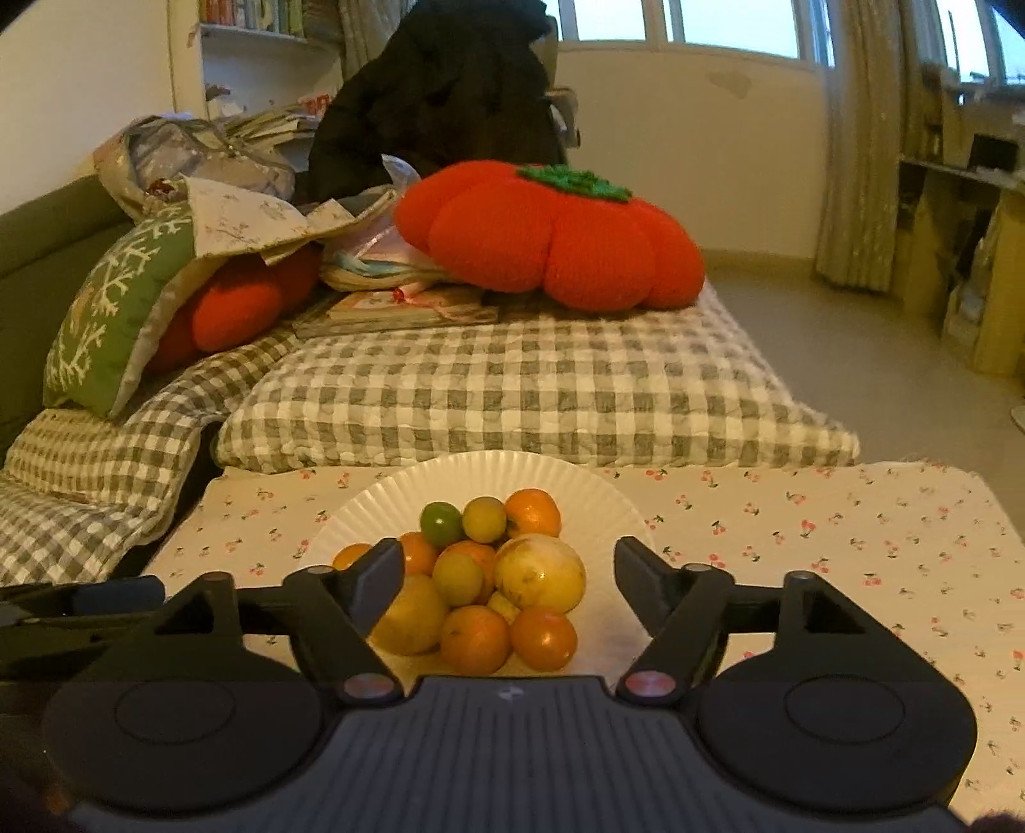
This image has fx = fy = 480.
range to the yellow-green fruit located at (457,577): 23cm
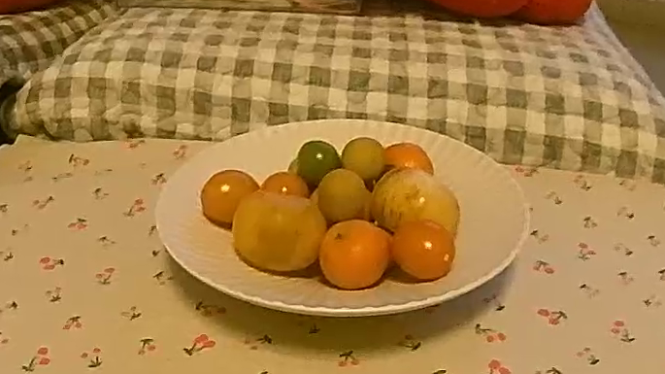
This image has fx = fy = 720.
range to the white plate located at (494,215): 41cm
